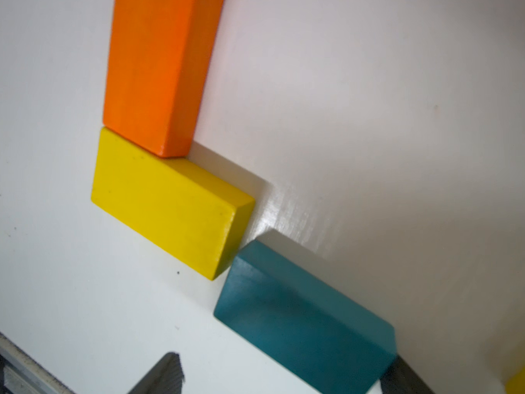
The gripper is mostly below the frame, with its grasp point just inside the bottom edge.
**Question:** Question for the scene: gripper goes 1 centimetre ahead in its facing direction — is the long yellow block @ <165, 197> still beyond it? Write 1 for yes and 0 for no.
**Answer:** 1

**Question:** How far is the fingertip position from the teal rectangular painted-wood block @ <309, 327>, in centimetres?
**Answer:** 2.6 centimetres

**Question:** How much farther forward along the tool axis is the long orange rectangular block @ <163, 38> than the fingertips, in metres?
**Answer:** 0.031 metres

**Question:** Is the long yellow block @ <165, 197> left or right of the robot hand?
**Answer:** Left

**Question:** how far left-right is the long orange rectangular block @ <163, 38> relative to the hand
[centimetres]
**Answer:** 3.5 centimetres to the left

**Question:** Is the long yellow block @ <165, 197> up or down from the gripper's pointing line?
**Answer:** Up

